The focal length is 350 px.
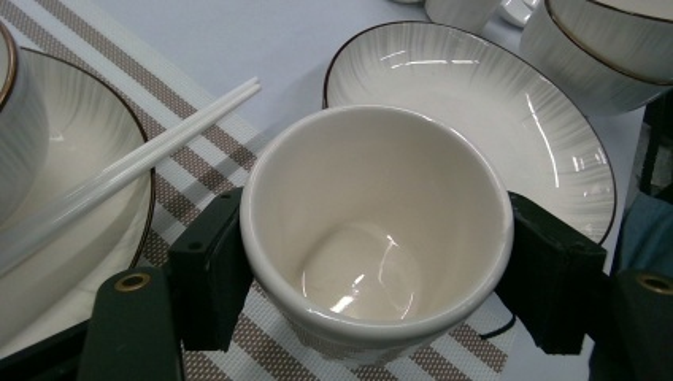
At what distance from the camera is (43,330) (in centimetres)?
12.9

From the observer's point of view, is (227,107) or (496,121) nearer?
(227,107)

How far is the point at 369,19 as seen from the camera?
0.301 metres

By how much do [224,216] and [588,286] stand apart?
0.257 ft

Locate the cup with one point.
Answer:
[373, 238]

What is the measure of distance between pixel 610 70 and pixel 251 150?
9.31 inches

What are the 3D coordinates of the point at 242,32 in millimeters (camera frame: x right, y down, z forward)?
(-71, -118, 256)

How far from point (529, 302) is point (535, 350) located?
13.5 centimetres

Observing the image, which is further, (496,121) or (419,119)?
(496,121)

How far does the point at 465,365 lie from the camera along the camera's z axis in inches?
6.59

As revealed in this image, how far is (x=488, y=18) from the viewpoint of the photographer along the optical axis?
306mm

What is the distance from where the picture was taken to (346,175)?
11.2 cm

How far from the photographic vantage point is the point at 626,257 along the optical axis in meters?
0.285

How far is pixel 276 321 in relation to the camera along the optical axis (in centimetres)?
15.9

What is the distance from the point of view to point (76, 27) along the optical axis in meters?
0.223

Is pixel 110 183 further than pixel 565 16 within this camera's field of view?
No

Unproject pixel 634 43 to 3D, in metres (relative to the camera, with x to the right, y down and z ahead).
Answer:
(0.182, -0.090, 0.209)

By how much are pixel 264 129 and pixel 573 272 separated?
18.1 centimetres
